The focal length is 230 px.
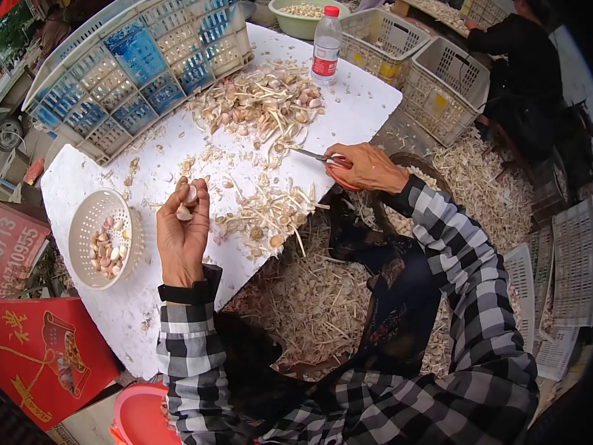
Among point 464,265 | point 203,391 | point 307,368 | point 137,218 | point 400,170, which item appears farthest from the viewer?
point 307,368

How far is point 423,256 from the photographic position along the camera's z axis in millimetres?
313

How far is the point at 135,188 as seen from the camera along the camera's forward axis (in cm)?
41.4

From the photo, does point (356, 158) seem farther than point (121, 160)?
No

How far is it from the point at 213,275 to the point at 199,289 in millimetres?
45

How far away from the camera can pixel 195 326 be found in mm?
238

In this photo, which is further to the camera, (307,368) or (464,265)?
(307,368)

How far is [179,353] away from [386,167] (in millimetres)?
393

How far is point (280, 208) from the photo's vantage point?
42.6 centimetres

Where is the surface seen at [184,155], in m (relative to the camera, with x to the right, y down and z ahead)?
(-0.243, -0.148, 0.442)

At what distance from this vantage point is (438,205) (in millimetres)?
281

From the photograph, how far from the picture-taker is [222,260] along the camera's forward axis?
39.9cm

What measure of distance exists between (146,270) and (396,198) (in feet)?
1.55

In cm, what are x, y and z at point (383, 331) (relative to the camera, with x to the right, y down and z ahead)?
(15.4, 18.7, 34.3)

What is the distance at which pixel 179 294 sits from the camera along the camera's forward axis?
0.24 meters

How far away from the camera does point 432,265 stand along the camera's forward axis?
0.30m

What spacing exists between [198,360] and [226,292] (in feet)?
0.56

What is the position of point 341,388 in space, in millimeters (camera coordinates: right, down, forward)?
(95, 314, 345)

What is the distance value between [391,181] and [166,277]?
34.1cm

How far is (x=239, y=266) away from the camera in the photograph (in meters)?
0.40

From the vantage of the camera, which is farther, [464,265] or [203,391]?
[464,265]

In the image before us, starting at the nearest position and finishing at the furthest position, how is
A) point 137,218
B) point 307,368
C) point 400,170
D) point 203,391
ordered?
point 203,391 → point 400,170 → point 137,218 → point 307,368

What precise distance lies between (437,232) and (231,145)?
0.42m
